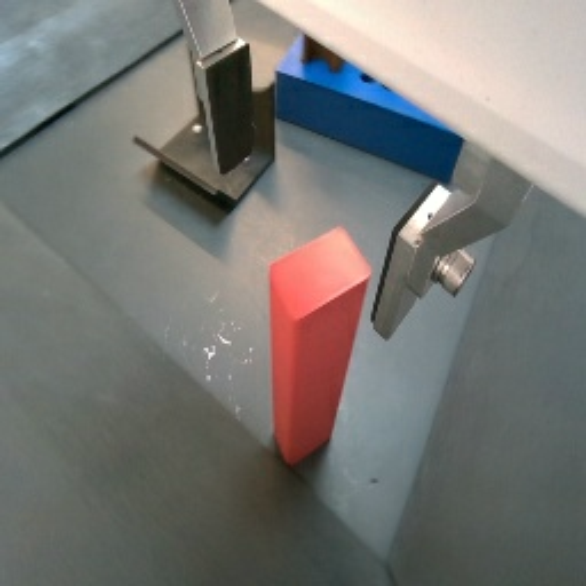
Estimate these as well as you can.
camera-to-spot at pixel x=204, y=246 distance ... 14.5 inches
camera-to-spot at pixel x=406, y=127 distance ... 15.8 inches
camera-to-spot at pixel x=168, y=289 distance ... 13.5 inches
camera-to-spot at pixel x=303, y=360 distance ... 6.8 inches
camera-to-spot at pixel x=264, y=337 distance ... 12.6 inches
